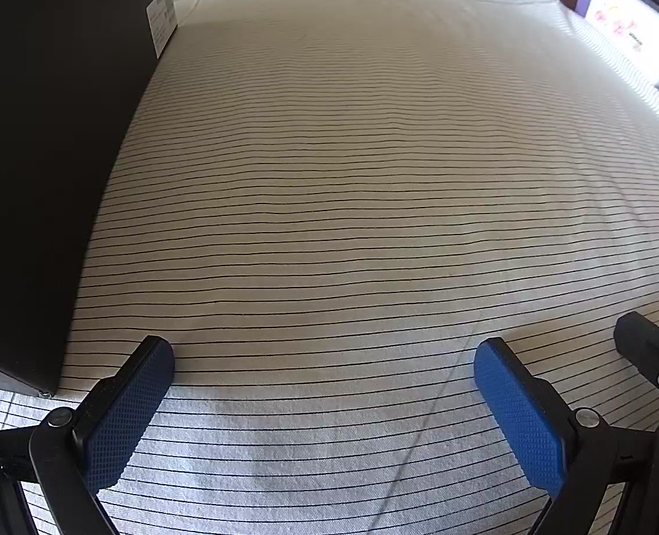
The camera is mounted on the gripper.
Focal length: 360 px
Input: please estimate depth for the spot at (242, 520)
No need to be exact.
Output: around 3 inches
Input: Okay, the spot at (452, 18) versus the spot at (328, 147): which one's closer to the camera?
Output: the spot at (328, 147)
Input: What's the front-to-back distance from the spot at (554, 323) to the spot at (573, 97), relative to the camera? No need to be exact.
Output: around 4 inches
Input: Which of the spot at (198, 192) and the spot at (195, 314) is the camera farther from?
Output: the spot at (198, 192)
